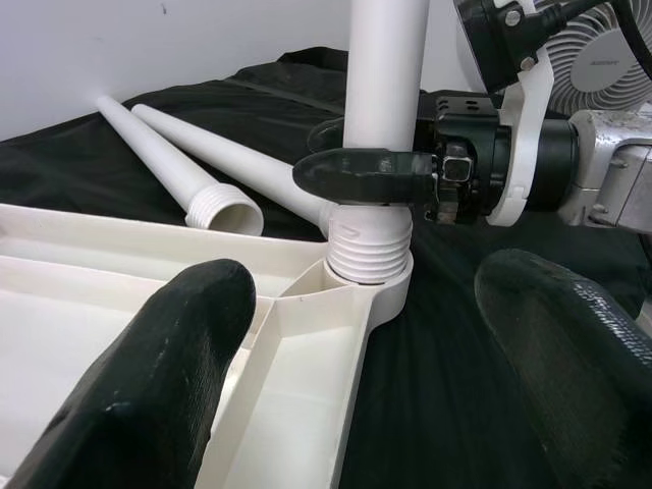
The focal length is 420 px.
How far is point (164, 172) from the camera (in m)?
0.383
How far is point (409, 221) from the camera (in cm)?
23.8
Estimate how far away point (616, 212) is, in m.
0.199
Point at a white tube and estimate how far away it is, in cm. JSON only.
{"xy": [261, 172], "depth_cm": 37.7}
